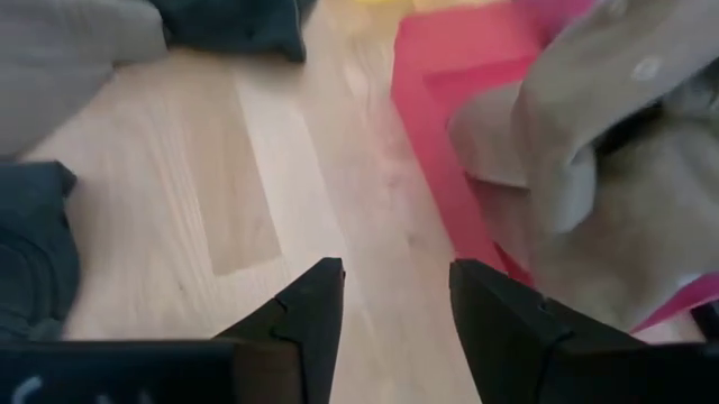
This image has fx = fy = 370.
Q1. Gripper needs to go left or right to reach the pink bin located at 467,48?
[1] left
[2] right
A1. 2

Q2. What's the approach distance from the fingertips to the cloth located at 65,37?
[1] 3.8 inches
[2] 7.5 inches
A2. 2

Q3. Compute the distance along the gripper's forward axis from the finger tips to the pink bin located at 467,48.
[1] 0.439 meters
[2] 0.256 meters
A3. 2

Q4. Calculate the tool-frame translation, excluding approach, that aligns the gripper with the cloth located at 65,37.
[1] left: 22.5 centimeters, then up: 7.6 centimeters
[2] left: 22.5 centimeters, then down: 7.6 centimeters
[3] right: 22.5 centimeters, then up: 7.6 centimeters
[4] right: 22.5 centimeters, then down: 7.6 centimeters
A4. 1

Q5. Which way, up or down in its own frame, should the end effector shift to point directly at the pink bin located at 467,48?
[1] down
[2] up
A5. 2

